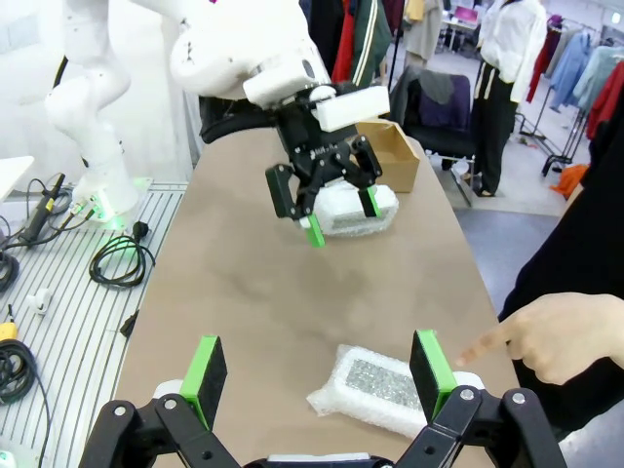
1. Could you tell me how far apart the spot at (551, 121) and the spot at (164, 93) really are, in feet? Number only.
14.5
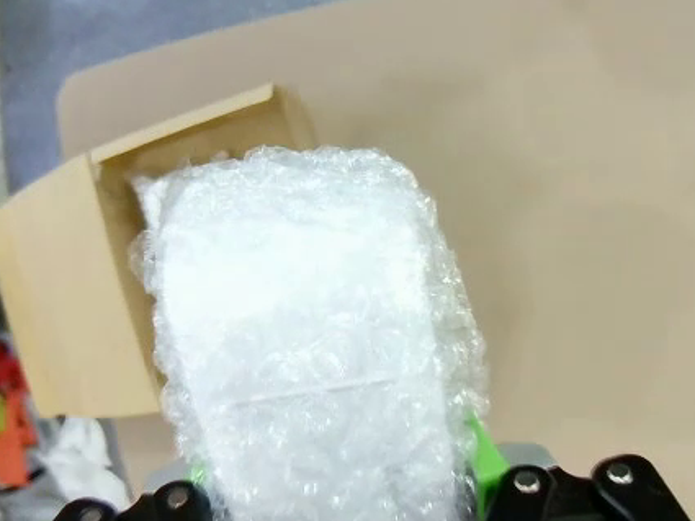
2. Could you tell me how far apart the spot at (560, 200) and the spot at (244, 239) really are, in feet? Number only.
1.5
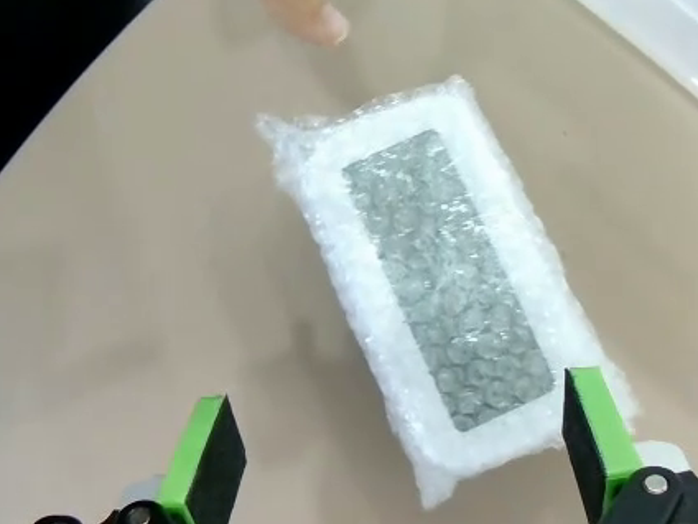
3. Could you tell me how far apart the spot at (144, 246) and the spot at (572, 28) really are, in feet? Number only.
0.8
